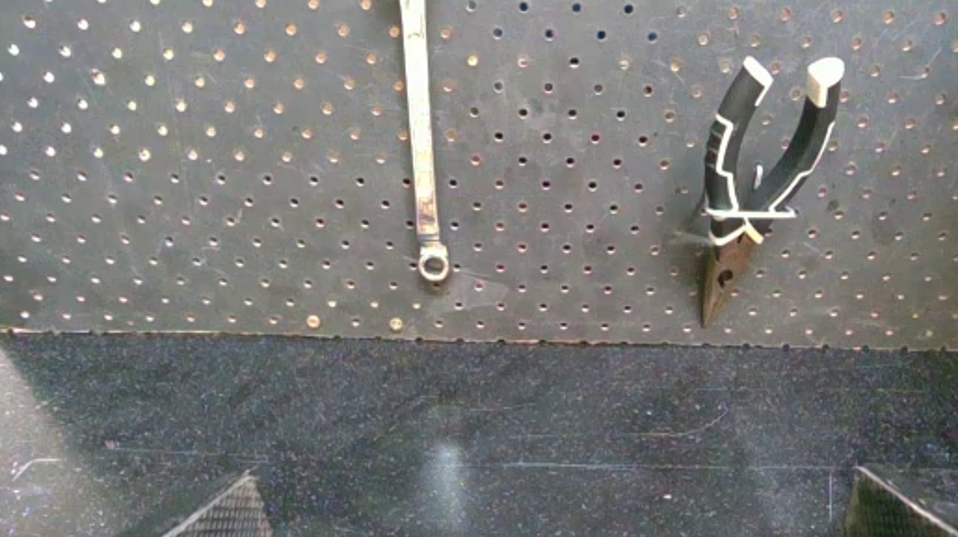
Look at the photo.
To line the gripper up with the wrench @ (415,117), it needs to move 8.2 cm left.
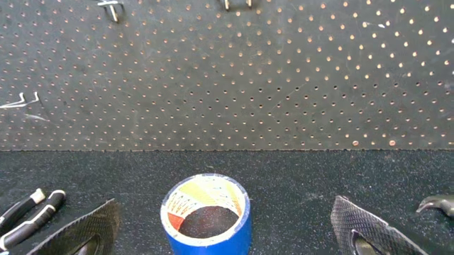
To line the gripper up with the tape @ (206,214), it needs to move 2.7 cm left.
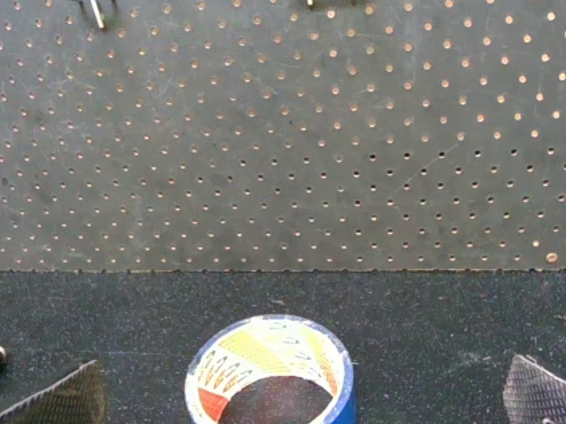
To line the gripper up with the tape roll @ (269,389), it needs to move 2.6 cm left.
